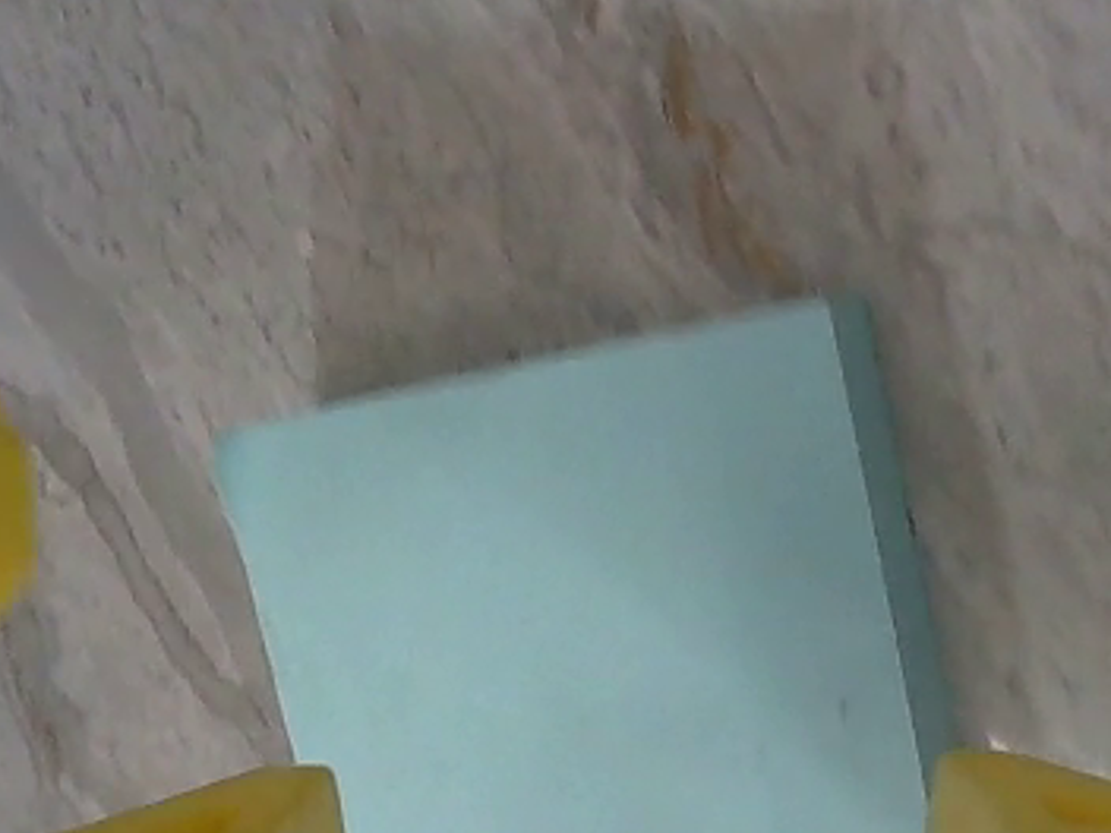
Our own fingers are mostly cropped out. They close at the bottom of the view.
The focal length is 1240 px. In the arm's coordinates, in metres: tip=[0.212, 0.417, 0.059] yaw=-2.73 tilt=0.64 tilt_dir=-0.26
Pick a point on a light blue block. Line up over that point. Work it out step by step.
Light blue block: pixel (594, 610)
Going straight down, the gripper lands at: (795, 695)
Offset right in the image ≈ -0.021 m
Offset up in the image ≈ 0.006 m
Image right, in the arm's axes = (cos(yaw), sin(yaw)) = (cos(-2.73), sin(-2.73)) = (-0.916, -0.400)
Image up, in the arm's axes = (-sin(yaw), cos(yaw)) = (0.400, -0.916)
Move = offset right × image right + offset up × image up = -0.021 × (-0.916, -0.400) + 0.006 × (0.400, -0.916) = (0.022, 0.003) m
New position = tip + move = (0.212, 0.417) + (0.022, 0.003) = (0.234, 0.420) m
Length of the move = √(0.022² + 0.003²) = 0.022 m
Lined up before the move (within 0.02 m)? 0.022 ≥ 0.02, so no
